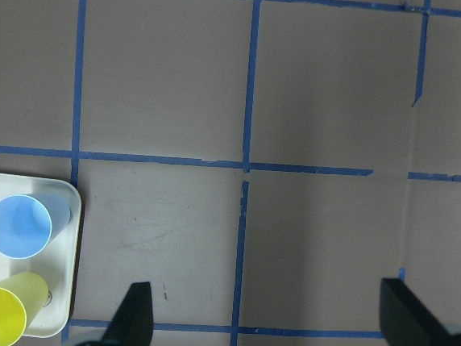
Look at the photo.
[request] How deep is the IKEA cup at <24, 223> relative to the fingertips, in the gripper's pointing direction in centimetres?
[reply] 30.7 cm
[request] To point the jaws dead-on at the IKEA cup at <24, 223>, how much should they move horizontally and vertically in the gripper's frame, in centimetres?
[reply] 27.9 cm left, then 6.3 cm down
